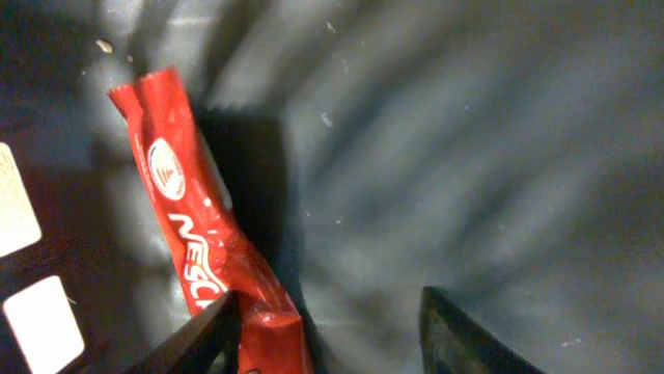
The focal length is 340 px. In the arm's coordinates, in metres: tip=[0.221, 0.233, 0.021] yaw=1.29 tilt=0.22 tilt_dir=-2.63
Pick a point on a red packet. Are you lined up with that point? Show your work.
Red packet: pixel (220, 264)
Where the gripper would land: (331, 298)
Error right in the image ≈ -0.027 m
Error up in the image ≈ 0.016 m
Image right, in the arm's axes = (cos(yaw), sin(yaw)) = (cos(1.29), sin(1.29)) = (0.277, 0.961)
Image up, in the arm's axes = (-sin(yaw), cos(yaw)) = (-0.961, 0.277)
Move = error right × image right + error up × image up = -0.027 × (0.277, 0.961) + 0.016 × (-0.961, 0.277) = (-0.023, -0.022) m
New position = tip + move = (0.221, 0.233) + (-0.023, -0.022) = (0.198, 0.211) m
Length of the move = √((-0.023)² + (-0.022)²) = 0.032 m
Lined up (within 0.02 m)? 0.032 ≥ 0.02, so no
